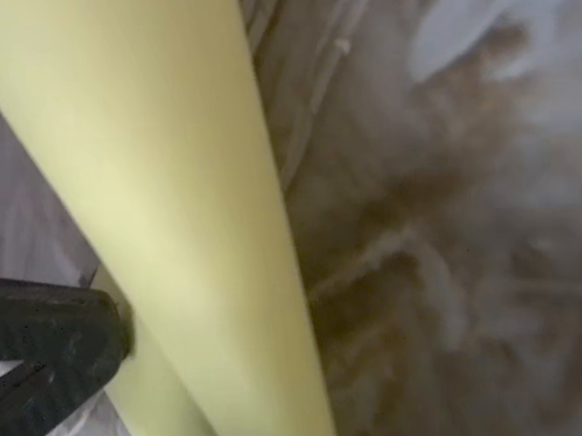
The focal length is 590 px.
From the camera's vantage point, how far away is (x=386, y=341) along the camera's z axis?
0.296 feet

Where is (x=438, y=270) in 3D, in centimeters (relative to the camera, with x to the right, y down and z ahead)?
(1.9, 0.7, 8.4)

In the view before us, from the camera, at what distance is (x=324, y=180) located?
0.09 meters

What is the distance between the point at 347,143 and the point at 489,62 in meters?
0.02

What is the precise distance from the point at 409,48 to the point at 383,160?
15 millimetres

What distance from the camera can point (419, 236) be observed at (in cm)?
8.5

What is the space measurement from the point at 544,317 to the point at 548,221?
0.01 m

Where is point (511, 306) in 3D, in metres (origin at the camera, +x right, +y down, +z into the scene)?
(0.027, 0.010, 0.079)

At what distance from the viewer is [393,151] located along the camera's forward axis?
87mm

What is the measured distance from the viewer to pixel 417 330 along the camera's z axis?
87mm

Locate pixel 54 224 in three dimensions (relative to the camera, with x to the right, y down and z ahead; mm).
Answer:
(-62, 2, 145)

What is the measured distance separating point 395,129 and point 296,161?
0.71 inches

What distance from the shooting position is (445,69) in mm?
81

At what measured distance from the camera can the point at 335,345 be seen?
3.76 inches

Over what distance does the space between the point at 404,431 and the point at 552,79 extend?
0.160 feet

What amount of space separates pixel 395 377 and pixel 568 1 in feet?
0.17

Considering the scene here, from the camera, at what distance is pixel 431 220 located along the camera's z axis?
0.276 feet

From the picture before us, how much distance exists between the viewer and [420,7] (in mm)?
82
